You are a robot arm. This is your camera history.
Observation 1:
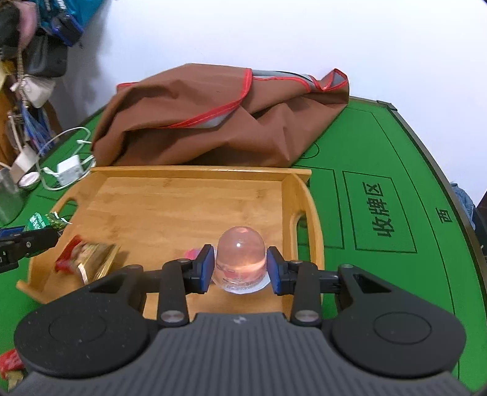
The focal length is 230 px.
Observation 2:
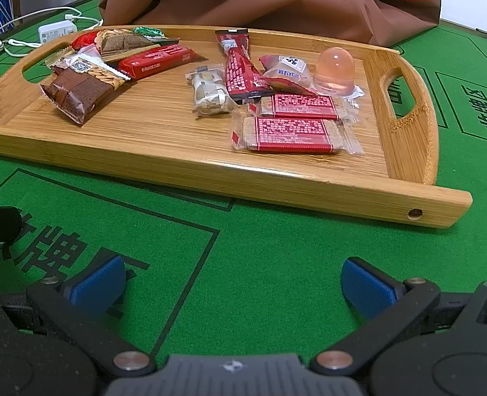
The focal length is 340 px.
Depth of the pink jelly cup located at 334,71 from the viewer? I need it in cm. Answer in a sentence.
The camera sees the pink jelly cup located at 334,71 at a depth of 26.7 cm.
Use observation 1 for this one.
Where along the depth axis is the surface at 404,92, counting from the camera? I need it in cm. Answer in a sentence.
Relative to the camera, the surface at 404,92 sits at a depth of 57.1 cm.
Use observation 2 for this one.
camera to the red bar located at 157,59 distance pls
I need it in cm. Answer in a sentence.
From where the picture was taken, the red bar located at 157,59 is about 29.7 cm away.
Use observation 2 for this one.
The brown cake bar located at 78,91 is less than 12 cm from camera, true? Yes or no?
no
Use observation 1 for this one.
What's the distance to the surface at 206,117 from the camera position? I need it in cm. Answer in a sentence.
The surface at 206,117 lies at roughly 29.5 cm from the camera.
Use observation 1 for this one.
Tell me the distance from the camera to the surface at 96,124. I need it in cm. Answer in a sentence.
From the lens, the surface at 96,124 is about 57.6 cm away.
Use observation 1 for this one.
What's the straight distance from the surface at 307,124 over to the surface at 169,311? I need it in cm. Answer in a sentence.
The distance of the surface at 307,124 from the surface at 169,311 is about 40.9 cm.
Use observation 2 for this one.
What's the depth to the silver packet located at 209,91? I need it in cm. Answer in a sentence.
Looking through the camera, the silver packet located at 209,91 is about 24.4 cm away.
